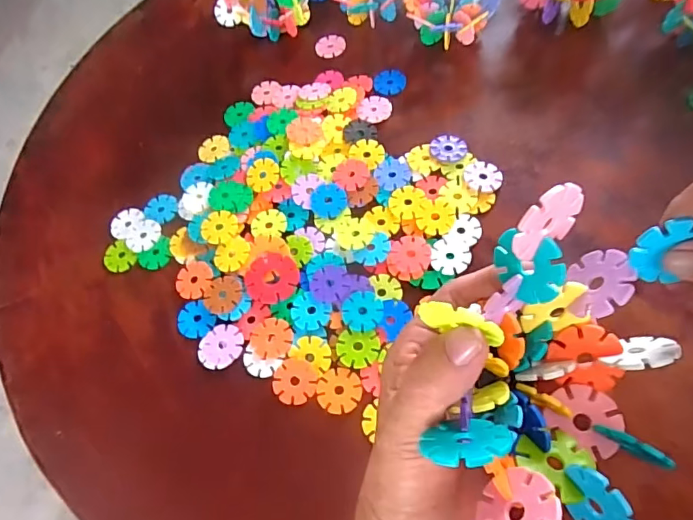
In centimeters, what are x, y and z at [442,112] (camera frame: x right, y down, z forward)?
(9.0, -13.7, 45.9)

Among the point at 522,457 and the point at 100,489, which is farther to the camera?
the point at 100,489

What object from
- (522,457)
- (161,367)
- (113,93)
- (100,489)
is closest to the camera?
(522,457)

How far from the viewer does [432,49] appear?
1.641ft

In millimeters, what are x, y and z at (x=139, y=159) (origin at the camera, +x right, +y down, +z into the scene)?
(-206, -100, 490)

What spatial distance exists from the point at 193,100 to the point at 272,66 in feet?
0.30

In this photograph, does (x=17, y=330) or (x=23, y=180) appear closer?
(x=17, y=330)

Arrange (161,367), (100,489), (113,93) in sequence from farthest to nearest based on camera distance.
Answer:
(113,93)
(161,367)
(100,489)

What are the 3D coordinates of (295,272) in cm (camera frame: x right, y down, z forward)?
(-4.0, 1.0, 39.4)

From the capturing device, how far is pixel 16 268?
0.44 meters

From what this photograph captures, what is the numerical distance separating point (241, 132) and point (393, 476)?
0.36 m

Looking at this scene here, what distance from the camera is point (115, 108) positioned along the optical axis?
1.731 ft

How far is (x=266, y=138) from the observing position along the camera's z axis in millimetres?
461

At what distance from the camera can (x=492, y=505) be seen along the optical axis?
0.19 meters

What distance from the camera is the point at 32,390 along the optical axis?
38.3 cm

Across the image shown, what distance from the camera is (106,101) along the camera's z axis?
21.09 inches

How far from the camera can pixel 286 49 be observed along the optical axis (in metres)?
0.54

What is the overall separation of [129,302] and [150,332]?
3.7 cm

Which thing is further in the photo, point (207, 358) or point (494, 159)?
point (494, 159)

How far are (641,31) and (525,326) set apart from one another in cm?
41.5

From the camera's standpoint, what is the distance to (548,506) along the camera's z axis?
17.3 cm

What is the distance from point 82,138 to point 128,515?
0.38m

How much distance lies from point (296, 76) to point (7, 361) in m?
0.37
